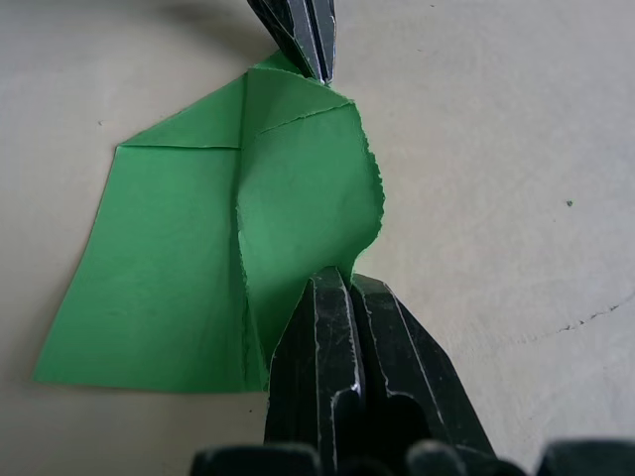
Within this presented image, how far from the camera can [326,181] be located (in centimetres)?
11.5

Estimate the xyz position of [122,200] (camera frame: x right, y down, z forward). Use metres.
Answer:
(-0.059, -0.011, 0.118)

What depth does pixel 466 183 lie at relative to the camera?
0.425ft

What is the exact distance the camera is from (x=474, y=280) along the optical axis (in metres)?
0.111

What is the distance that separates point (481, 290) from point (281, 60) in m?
0.113

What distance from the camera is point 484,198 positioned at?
127mm

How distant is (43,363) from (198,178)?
0.064 meters

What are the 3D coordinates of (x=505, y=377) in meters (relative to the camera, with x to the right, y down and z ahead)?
(0.048, 0.036, 0.098)

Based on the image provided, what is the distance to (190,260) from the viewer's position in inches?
4.26

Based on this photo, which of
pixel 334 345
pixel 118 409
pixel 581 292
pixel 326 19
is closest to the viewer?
pixel 334 345

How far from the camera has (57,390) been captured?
0.295 feet

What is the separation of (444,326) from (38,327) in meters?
0.105

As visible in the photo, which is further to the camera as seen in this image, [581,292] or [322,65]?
[322,65]

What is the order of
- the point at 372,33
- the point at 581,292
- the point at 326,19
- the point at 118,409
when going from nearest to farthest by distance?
the point at 118,409 → the point at 581,292 → the point at 326,19 → the point at 372,33

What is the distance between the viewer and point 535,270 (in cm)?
11.4

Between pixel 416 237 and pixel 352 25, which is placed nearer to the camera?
pixel 416 237

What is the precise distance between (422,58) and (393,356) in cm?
14.1

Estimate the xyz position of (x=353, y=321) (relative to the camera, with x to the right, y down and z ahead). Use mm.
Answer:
(7, 16, 72)

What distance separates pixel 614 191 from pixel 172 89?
0.529 ft

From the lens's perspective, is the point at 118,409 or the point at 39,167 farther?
the point at 39,167

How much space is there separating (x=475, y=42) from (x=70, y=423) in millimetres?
198

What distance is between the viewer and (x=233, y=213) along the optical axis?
0.116m

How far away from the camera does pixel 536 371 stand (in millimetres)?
99
